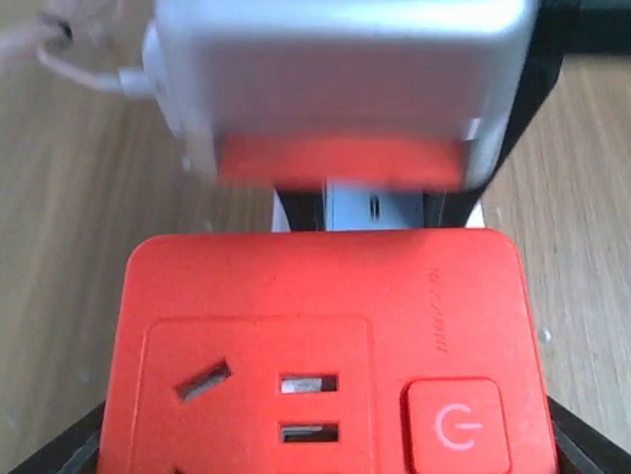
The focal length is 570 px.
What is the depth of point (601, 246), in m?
0.231
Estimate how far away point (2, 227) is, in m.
0.255
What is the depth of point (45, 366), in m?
0.219
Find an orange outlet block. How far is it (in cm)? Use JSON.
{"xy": [327, 402], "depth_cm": 7.5}
